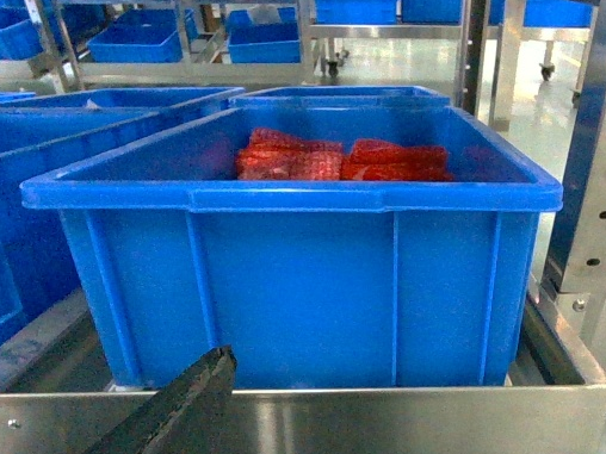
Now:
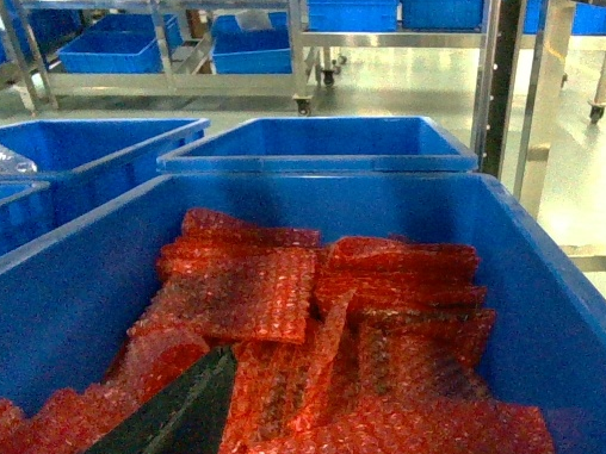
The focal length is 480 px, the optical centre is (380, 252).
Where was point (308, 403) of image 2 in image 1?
hidden
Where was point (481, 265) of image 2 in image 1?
[450, 158]
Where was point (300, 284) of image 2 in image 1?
[333, 165]
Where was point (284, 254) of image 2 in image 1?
[320, 153]
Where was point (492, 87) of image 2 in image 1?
[467, 57]
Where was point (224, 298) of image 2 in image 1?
[285, 173]
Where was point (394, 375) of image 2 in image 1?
hidden
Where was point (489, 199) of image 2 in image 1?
[458, 119]
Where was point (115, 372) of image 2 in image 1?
hidden
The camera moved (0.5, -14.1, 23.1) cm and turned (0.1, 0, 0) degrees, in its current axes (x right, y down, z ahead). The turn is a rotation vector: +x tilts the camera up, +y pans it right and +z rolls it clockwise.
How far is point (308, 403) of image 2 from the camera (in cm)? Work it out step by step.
Same point in image 1: hidden, so can't triangulate
Depth by eye ≈ 28.0 cm
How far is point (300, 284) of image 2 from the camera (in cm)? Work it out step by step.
Same point in image 1: (333, 165)
Lens distortion: small
With the camera's turn undone = (333, 165) rotated by (-0.1, 0, 0) degrees = (333, 166)
Shift in y = 166 − 284 = -118 px
Pixels from centre = 166 − 252 = -86 px
Depth = (focal length × move down − pixels from centre × move ahead) / shift = (480 × (-14.1) − (-86) × 23.1) / (-118) = (-6768 − (-1986.6)) / (-118) = -4781.4 / (-118) = 40.5 cm
